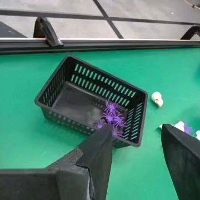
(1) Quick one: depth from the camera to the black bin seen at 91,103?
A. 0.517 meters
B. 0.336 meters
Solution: B. 0.336 meters
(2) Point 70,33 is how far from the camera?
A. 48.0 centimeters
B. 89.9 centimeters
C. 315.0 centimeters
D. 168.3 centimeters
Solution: D. 168.3 centimeters
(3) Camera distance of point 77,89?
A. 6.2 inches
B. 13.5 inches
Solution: B. 13.5 inches
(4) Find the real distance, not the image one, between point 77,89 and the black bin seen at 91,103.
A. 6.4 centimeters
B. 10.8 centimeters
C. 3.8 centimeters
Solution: C. 3.8 centimeters
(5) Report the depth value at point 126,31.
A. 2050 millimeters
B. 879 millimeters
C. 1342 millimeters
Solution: A. 2050 millimeters
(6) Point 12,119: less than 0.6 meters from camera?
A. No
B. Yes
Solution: B. Yes
